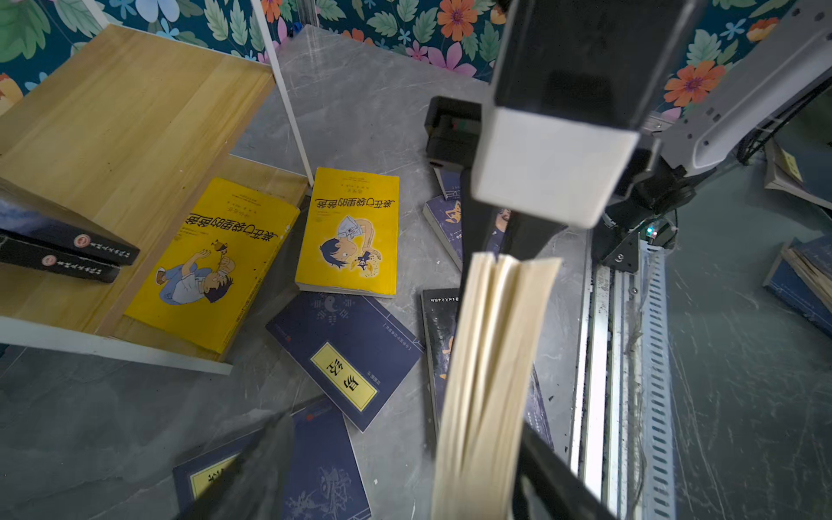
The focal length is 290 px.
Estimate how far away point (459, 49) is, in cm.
68.7
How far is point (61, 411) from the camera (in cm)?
35.2
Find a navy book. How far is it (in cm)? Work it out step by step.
Location: (353, 347)
Edges: (299, 294), (394, 390)
Apparent size = √((394 − 299)² + (390 − 294)²) = 135 px
Real size ≈ 18.1 cm
Depth = focal length × real size ÷ apparent size = 290 × 18.1 ÷ 135 = 38.9 cm
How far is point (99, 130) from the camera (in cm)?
26.4
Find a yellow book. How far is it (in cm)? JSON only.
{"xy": [195, 297], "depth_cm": 36.5}
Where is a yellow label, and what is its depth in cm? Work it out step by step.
Location: (327, 360)
Edges: (318, 351), (369, 401)
Apparent size = √((369 − 318)² + (401 − 351)²) = 71 px
Real size ≈ 8.9 cm
Depth = focal length × real size ÷ apparent size = 290 × 8.9 ÷ 71 = 36.4 cm
